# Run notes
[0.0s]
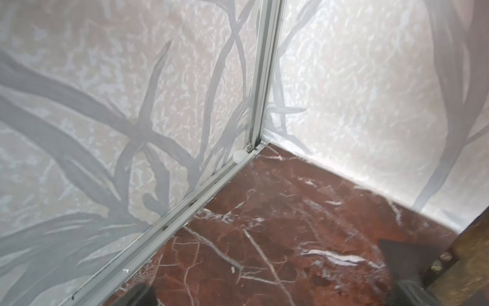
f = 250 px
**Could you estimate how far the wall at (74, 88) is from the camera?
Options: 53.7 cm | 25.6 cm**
25.6 cm

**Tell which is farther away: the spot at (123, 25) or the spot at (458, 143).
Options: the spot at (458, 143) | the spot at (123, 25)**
the spot at (458, 143)

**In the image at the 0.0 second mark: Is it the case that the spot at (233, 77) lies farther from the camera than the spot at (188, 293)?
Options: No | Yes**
Yes

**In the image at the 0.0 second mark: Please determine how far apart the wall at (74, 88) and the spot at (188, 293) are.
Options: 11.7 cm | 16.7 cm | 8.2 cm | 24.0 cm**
24.0 cm

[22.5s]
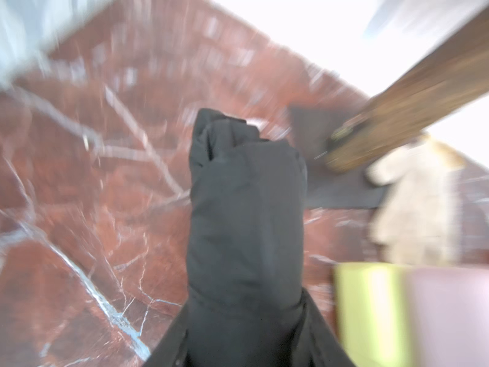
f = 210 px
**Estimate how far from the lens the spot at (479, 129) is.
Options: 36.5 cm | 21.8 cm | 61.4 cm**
36.5 cm

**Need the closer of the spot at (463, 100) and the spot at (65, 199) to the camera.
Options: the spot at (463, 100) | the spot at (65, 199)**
the spot at (463, 100)

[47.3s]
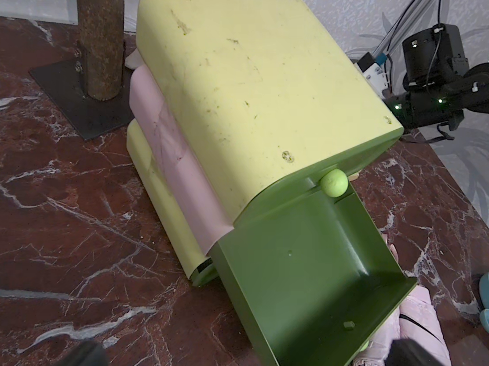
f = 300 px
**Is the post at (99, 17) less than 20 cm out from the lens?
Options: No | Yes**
No

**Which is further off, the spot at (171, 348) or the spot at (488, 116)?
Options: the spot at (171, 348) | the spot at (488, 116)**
the spot at (488, 116)

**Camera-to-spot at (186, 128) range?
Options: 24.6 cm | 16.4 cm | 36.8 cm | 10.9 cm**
24.6 cm

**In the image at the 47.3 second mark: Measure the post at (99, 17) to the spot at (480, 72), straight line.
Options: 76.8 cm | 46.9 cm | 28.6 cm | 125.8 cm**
46.9 cm

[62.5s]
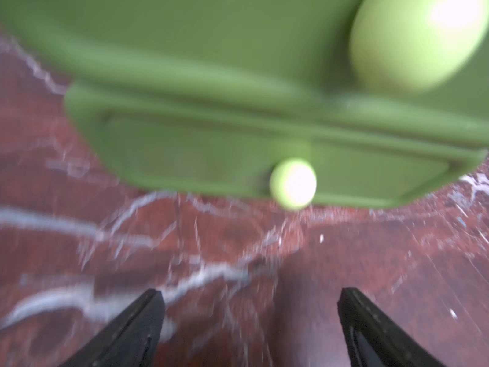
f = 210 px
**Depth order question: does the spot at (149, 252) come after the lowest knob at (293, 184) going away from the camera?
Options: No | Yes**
Yes

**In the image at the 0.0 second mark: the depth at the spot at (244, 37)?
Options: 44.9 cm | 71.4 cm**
44.9 cm

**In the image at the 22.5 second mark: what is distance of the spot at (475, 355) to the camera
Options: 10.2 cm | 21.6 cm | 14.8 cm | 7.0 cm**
10.2 cm

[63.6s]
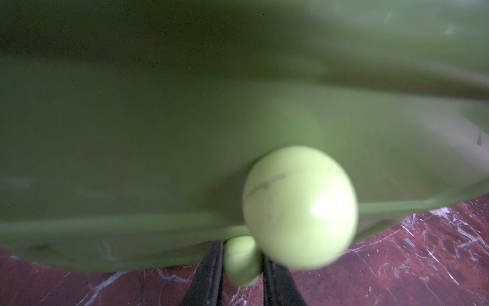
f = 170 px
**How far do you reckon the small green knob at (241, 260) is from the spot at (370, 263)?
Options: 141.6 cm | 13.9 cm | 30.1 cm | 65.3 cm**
13.9 cm

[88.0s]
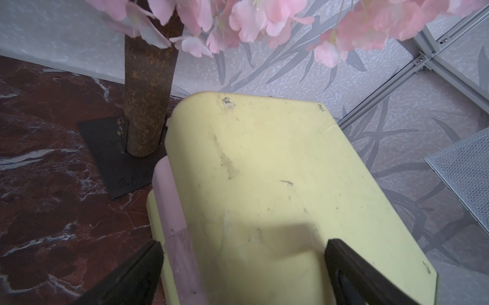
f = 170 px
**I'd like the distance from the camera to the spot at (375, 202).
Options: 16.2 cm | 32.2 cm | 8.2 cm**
16.2 cm

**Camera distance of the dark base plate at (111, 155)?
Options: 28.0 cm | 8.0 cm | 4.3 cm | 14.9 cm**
28.0 cm

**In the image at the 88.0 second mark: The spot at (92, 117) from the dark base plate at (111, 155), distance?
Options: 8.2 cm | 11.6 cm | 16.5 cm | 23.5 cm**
8.2 cm

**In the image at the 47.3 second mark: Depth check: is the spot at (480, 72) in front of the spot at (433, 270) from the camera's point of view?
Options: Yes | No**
Yes

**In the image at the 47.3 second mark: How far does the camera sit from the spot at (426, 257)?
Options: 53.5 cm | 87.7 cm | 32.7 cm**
53.5 cm

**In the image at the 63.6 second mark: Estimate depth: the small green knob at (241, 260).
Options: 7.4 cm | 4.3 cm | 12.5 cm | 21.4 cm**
7.4 cm

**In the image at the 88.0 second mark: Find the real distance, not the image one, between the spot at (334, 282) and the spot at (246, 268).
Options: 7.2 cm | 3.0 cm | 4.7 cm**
4.7 cm

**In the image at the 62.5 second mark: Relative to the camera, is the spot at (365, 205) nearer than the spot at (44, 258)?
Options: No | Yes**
No

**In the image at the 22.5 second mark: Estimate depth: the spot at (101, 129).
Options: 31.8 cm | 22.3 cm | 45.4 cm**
22.3 cm

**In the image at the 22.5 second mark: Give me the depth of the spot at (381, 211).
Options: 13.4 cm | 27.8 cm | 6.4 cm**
27.8 cm

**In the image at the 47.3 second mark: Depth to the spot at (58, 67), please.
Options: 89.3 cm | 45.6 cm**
45.6 cm

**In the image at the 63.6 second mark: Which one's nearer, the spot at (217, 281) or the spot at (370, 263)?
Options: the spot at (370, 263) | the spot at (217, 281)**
the spot at (217, 281)

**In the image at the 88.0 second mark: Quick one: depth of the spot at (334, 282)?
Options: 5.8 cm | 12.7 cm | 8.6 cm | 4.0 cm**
8.6 cm

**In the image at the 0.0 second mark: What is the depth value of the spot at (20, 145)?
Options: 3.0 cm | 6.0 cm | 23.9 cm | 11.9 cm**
23.9 cm

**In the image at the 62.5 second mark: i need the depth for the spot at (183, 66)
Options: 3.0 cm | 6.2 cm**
6.2 cm

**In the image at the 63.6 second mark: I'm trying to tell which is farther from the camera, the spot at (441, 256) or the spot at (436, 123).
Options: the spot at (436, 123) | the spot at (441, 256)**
the spot at (441, 256)

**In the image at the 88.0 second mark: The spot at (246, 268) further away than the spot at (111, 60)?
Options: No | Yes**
No

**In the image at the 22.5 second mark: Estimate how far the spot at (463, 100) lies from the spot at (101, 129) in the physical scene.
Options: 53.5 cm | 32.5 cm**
32.5 cm

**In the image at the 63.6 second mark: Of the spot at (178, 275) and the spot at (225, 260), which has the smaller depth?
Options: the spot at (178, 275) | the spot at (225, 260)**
the spot at (225, 260)

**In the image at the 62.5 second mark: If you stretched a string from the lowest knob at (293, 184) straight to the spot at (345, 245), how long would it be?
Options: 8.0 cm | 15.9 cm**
8.0 cm

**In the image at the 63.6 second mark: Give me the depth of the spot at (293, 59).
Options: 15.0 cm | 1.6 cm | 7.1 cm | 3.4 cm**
3.4 cm

